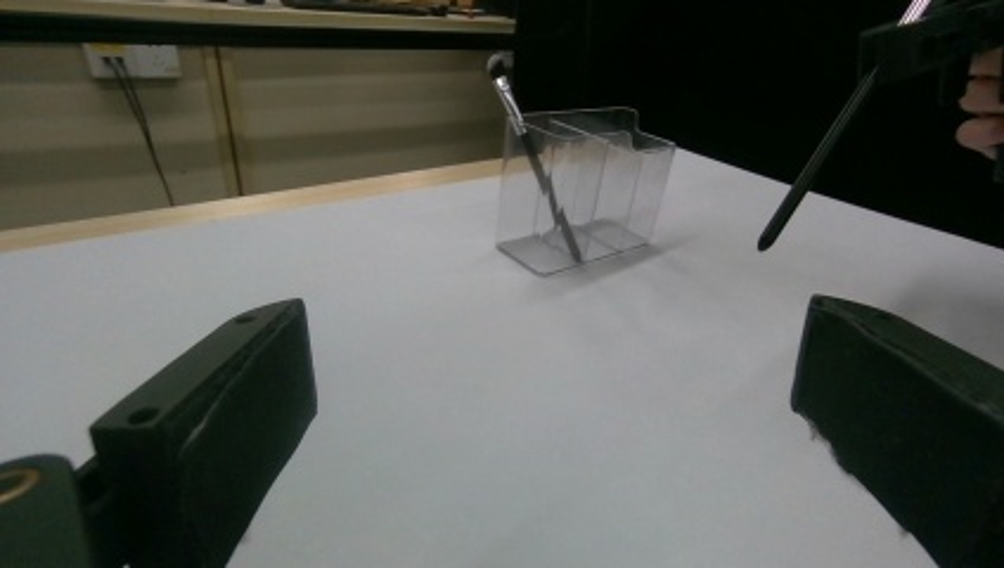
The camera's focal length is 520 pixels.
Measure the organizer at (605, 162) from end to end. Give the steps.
Real span ~ 12.2 cm
Opposite edges: (586, 110), (586, 261)
Span in pixels = 261 - 110 = 151 px
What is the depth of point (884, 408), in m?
0.071
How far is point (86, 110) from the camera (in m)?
1.122
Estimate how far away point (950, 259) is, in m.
0.467
